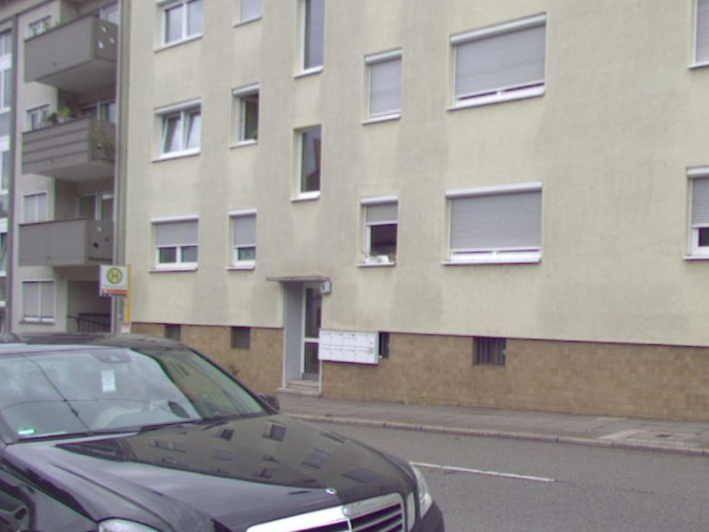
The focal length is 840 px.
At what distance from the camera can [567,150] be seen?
14.3 metres

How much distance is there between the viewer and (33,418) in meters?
6.55

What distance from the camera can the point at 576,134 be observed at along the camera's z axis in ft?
46.6

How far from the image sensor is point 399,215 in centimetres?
1704

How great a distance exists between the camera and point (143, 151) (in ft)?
79.2

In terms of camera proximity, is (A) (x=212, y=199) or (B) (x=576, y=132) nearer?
(B) (x=576, y=132)

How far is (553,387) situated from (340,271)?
18.8ft

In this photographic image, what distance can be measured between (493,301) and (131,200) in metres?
12.8

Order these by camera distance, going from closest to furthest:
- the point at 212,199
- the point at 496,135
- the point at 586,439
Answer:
the point at 586,439 → the point at 496,135 → the point at 212,199

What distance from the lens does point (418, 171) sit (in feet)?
55.1

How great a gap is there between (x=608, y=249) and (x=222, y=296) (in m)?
10.5

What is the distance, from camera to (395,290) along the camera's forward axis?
17.1 m

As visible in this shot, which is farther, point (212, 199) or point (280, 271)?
point (212, 199)

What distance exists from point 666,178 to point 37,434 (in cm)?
1005

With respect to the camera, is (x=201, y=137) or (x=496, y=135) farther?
(x=201, y=137)

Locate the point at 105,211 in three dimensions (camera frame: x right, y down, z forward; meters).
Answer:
(-7.81, -1.64, 28.00)

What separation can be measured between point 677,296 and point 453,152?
17.4ft

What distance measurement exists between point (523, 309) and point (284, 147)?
7.54 metres

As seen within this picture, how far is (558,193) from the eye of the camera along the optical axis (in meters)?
14.4

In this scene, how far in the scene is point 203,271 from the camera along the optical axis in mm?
21800

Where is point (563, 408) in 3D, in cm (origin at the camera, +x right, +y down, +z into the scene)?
(359, 237, 1409)

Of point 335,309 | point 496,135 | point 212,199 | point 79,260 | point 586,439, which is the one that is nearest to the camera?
point 586,439

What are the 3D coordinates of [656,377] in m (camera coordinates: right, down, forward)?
(4.81, 1.72, 12.93)
